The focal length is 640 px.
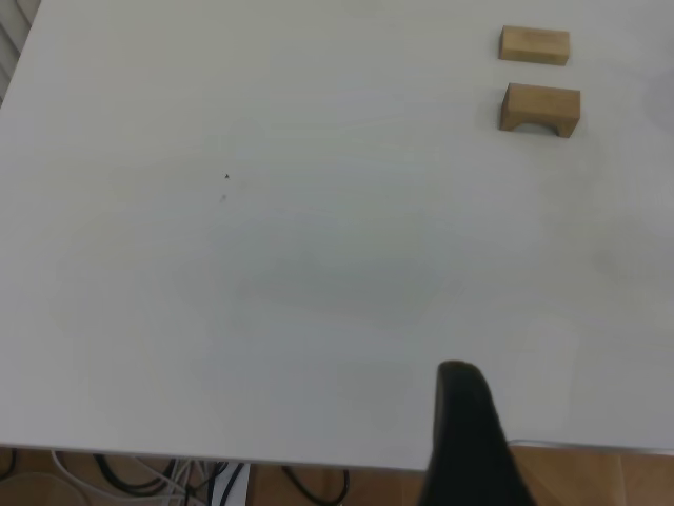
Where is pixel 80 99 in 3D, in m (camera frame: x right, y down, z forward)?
(-0.314, -0.193, 0.778)

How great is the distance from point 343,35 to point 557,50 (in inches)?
10.26

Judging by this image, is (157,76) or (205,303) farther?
(157,76)

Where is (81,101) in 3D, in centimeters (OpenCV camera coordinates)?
(-31.2, -19.0, 77.6)

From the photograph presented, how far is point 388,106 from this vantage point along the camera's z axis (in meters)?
0.767

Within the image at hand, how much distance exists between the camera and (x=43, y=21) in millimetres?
833

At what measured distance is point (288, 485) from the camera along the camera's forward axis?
4.795ft

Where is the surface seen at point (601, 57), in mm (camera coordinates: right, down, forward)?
(314, -248, 794)

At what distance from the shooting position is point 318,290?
66.7cm

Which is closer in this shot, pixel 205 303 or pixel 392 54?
pixel 205 303

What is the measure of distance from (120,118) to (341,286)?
1.111 feet

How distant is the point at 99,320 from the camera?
2.152 feet

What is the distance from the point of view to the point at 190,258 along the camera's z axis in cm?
68.5

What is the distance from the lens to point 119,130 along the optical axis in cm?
75.7

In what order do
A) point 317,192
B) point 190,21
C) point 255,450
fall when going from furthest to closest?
point 190,21, point 317,192, point 255,450

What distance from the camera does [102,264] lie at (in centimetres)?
68.4

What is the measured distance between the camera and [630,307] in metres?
0.655

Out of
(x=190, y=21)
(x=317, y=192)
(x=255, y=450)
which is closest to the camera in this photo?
(x=255, y=450)

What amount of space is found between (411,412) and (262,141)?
0.351 metres

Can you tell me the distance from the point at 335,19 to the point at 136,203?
1.139ft

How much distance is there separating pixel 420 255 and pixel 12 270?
1.407 feet

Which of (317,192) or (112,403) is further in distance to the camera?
(317,192)

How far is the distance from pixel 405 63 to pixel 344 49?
0.079 m
